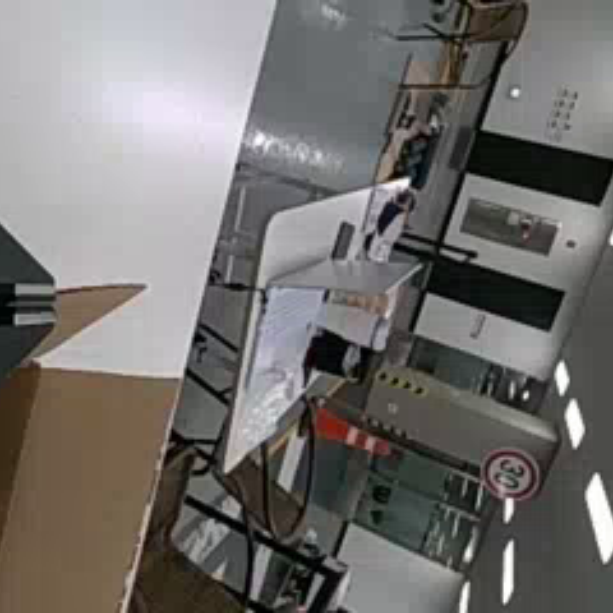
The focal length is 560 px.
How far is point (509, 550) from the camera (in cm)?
794.9
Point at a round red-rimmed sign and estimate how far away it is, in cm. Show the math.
Pixel: (512, 473)
Edges: (484, 475), (540, 475)
Apparent span = 540 - 484 = 56 px
True span ≈ 44.0 cm
Distance = focal length × true span / apparent span = 560 × 44.0 / 56 = 440.0 cm
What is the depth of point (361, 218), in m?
1.558
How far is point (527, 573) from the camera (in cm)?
662.4
